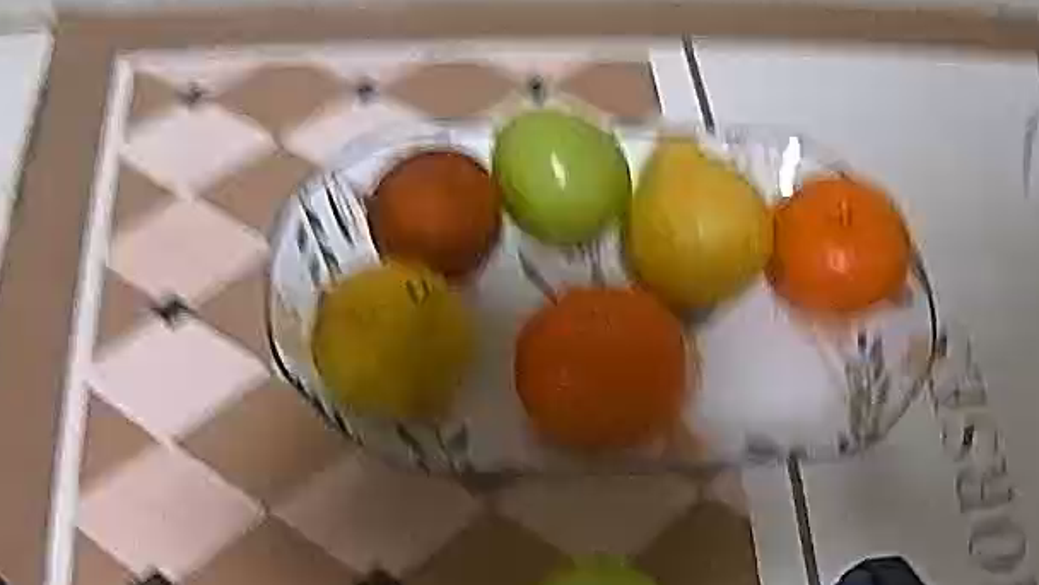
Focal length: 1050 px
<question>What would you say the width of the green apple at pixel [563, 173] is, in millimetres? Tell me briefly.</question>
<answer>Roughly 52 mm.</answer>
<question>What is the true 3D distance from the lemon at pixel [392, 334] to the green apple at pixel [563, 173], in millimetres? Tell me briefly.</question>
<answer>Approximately 101 mm.</answer>
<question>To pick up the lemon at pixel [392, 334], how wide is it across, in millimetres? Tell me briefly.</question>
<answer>I'd estimate 58 mm.</answer>
